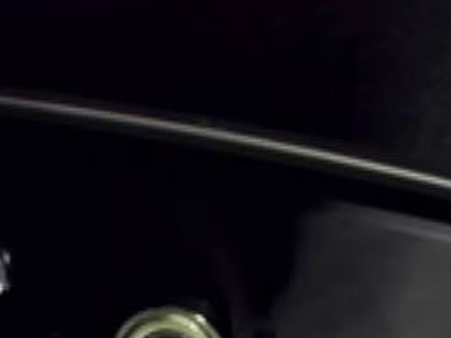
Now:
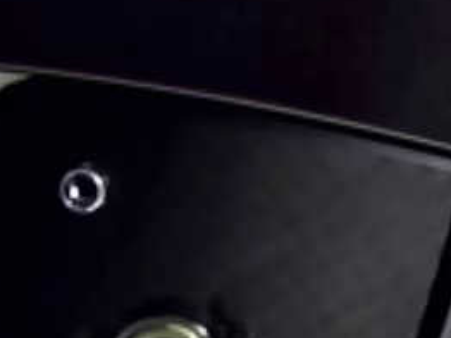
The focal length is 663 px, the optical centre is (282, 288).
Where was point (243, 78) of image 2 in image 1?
[261, 45]
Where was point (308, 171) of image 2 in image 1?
[293, 244]
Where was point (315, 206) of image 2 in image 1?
[304, 291]
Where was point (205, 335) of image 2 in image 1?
moved
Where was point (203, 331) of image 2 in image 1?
moved
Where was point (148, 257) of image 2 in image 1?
out of view
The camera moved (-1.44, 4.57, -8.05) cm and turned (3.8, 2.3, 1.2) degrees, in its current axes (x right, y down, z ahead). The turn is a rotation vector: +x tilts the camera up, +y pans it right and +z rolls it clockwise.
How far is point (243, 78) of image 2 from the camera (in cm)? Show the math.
In image 1: (261, 45)
Lens distortion: too large to triangulate
Depth by eye ≈ 116.4 cm
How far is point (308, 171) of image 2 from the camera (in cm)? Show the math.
In image 1: (293, 244)
Lens distortion: small
Corrected for the turn = (293, 244) rotated by (-3.8, -2.3, -1.2) degrees = (266, 288)
Disparity in y = 288 − 171 = 117 px
Pixels from centre = 288 − 288 = 0 px
Depth = (focal length × move down − pixels from centre × move ahead) / disparity = (663 × 4.57 − 0 × (-8.05)) / 117 = (3029.91 − 0) / 117 = 3029.91 / 117 = 25.9 cm
